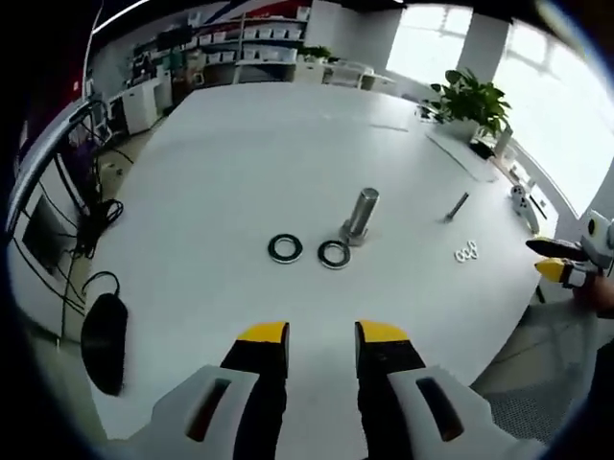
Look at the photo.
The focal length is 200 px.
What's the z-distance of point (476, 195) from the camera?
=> 38.2 cm
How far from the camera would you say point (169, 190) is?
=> 24.1 cm
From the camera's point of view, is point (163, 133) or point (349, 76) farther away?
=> Point (349, 76)
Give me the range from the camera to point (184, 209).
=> 22.4 cm
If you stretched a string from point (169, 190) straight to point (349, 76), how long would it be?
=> 310.2 cm
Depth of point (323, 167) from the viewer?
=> 32.2 cm
